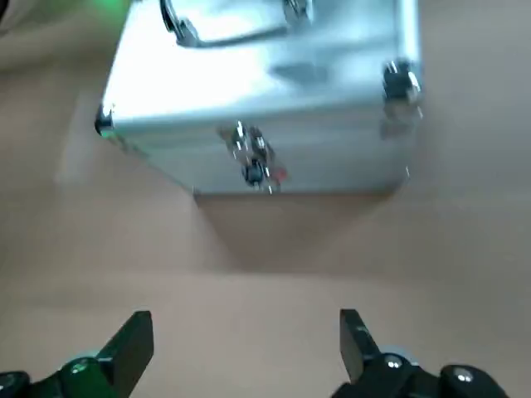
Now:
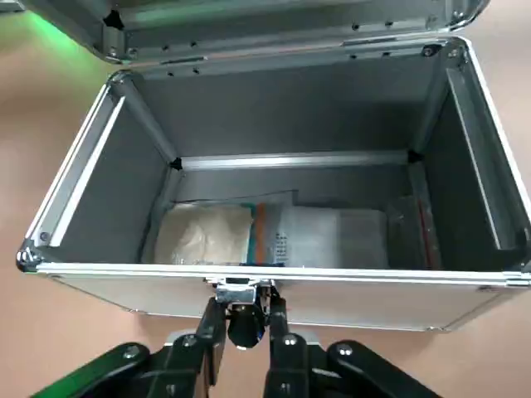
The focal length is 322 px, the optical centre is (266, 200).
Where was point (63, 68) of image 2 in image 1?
[116, 24]
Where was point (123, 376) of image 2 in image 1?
on the gripper
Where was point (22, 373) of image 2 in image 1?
[127, 234]
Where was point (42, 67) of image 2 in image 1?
[100, 25]
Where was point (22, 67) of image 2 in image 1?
[85, 27]
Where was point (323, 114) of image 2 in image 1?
hidden
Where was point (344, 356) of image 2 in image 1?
on the gripper
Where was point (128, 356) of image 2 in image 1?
on the gripper
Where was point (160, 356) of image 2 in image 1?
on the gripper
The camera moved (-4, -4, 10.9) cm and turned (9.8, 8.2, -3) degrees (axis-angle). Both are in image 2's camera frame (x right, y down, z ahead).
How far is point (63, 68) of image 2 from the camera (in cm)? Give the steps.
Match in image 1: (116, 24)
Lens distortion: small
Without the rotation = (116, 24) rotated by (-9.8, -8.2, 3) degrees = (79, 71)
Disparity in x = 79 - 63 = 16 px
Pixels from centre = 79 - 266 = -187 px
Depth = (focal length * move right - pixels from centre * move ahead) / disparity = (322 * (-4) - (-187) * 10.9) / 16 = (-1288 - (-2038.3)) / 16 = 750.3 / 16 = 46.9 cm
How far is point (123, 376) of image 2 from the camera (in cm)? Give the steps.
Match in image 1: it moves with the camera, so can't triangulate
Depth: about 9.6 cm
